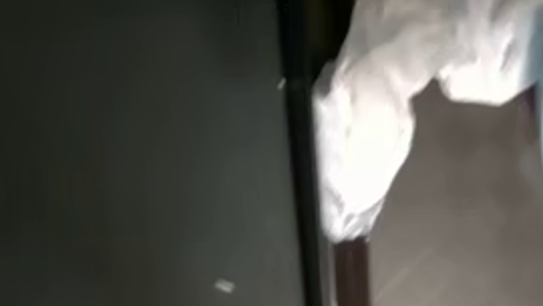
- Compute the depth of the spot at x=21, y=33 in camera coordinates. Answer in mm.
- 201mm
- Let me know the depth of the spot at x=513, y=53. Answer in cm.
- 15.4cm
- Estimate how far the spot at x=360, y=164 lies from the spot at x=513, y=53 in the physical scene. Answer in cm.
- 4.8cm
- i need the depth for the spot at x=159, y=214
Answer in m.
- 0.212m
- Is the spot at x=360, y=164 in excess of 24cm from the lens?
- no
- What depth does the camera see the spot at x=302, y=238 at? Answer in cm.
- 21.0cm
